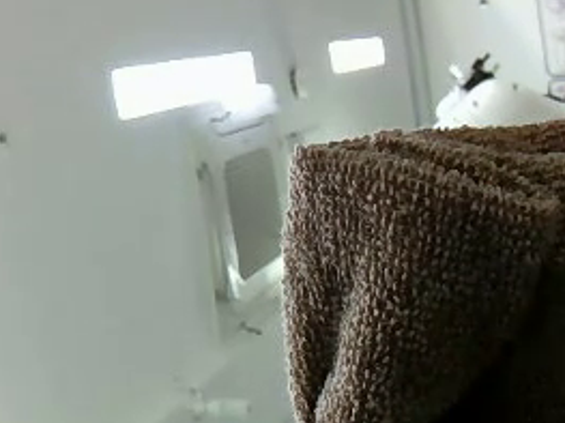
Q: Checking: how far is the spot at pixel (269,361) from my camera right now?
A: Approx. 3279 millimeters
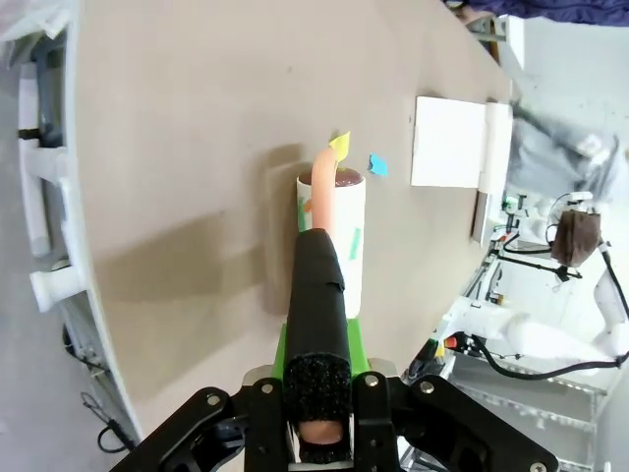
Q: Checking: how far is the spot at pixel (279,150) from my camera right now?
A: Approx. 210 millimeters
